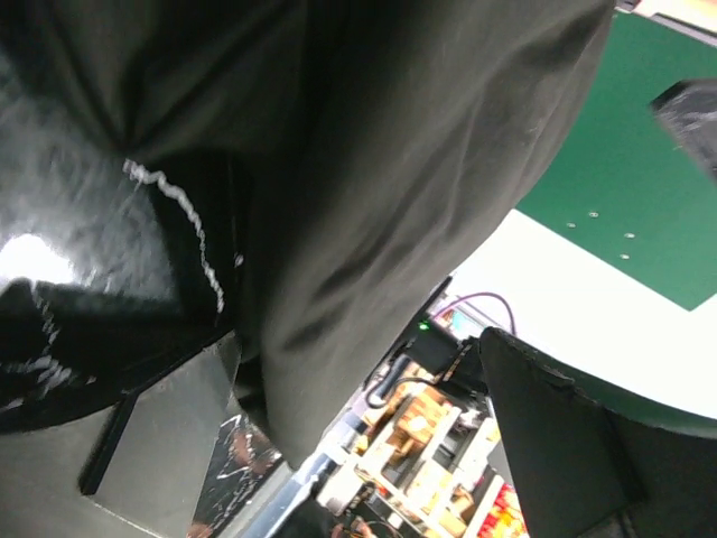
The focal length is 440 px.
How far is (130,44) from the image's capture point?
6.3 centimetres

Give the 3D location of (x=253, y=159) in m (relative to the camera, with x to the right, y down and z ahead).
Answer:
(-0.024, -0.026, 0.099)

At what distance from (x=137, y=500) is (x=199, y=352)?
36mm

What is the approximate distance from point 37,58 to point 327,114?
57 mm

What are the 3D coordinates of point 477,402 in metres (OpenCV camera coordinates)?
(0.144, 0.159, 0.535)

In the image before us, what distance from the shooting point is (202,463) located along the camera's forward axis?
12.8cm

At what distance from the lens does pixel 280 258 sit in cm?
10.3

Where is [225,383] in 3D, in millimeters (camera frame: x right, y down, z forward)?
(-42, 35, 137)

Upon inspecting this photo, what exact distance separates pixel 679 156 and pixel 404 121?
54.7cm

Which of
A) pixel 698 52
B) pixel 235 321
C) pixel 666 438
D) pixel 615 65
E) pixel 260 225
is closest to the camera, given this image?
pixel 666 438

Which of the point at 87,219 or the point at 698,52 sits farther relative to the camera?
the point at 698,52

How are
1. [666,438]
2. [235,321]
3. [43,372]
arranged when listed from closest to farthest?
[666,438], [43,372], [235,321]

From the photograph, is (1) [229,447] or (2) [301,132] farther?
(1) [229,447]

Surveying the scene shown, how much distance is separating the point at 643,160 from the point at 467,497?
10.460 ft

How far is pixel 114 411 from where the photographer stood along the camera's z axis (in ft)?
0.233

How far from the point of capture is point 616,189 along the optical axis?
0.561m

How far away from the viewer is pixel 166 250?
9.7cm

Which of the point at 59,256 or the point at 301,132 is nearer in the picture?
the point at 59,256

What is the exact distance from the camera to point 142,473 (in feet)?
0.275

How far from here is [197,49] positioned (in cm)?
7.1

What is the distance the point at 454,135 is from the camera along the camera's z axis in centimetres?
13.3

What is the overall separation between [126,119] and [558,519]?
118 mm

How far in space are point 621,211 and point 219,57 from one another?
0.623 m
